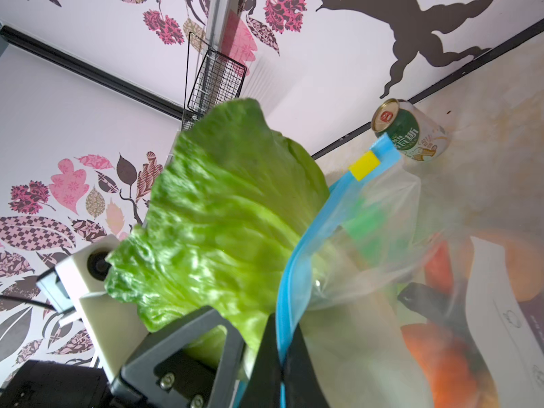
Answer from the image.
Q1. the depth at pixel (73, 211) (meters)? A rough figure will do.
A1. The camera is 0.67 m from pixel (73, 211).

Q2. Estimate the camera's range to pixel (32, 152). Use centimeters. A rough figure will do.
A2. 65 cm or so.

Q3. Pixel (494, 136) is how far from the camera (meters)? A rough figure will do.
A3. Approximately 0.30 m.

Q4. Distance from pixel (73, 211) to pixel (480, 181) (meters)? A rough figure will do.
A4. Roughly 0.93 m.

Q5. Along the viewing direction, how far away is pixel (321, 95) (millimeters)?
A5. It's 573 mm away.

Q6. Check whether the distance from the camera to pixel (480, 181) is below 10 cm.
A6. No

